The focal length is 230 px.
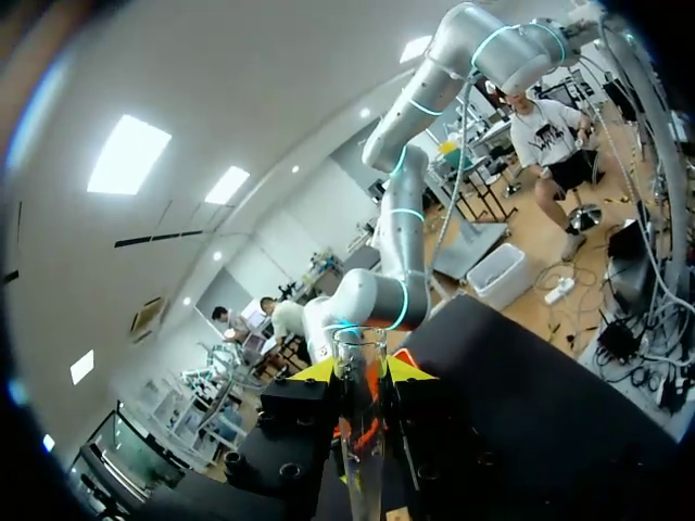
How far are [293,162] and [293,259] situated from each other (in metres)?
2.310

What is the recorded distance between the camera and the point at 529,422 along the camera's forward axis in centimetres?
22.7

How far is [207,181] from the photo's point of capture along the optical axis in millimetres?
2145

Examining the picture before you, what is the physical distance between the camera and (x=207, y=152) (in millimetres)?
1718

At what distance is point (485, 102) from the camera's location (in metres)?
3.290

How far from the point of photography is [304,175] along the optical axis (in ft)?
15.958

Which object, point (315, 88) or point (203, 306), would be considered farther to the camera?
point (203, 306)

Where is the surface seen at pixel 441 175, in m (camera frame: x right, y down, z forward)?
(1.704, -1.998, 4.266)

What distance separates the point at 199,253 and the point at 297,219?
2.376 metres

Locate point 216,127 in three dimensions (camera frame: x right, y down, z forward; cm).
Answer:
(-131.8, -133.9, 152.0)

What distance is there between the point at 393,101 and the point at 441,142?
62.63 inches

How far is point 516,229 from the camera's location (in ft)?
6.257

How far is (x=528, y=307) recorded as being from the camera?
1.207 metres

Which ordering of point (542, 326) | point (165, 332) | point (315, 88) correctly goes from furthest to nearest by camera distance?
point (165, 332)
point (315, 88)
point (542, 326)

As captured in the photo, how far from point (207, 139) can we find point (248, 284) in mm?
4222

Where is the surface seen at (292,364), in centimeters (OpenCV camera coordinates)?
(-89.9, 125.4, 287.0)

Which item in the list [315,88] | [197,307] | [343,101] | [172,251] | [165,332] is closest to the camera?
[315,88]

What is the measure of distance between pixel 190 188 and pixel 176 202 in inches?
8.83

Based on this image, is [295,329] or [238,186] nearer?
[295,329]

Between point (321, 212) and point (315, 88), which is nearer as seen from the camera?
point (315, 88)

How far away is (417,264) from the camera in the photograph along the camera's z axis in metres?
0.439

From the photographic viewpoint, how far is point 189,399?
314.6 cm

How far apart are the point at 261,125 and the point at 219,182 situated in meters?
0.872
